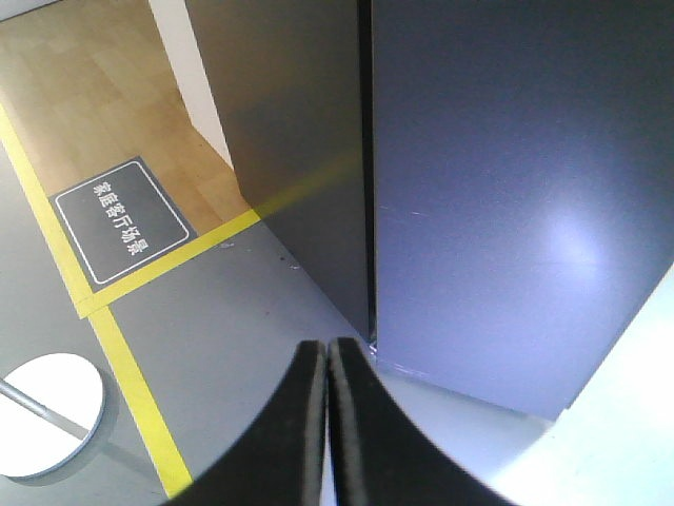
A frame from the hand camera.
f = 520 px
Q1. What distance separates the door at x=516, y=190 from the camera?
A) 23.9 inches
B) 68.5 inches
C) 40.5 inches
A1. A

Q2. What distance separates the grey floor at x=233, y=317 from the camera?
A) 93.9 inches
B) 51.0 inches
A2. B

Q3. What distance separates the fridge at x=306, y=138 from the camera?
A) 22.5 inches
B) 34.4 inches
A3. B

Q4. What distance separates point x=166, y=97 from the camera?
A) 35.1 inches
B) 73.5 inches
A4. B

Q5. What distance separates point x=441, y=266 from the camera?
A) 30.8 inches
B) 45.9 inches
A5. A

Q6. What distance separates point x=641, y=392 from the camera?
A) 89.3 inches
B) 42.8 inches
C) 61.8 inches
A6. B

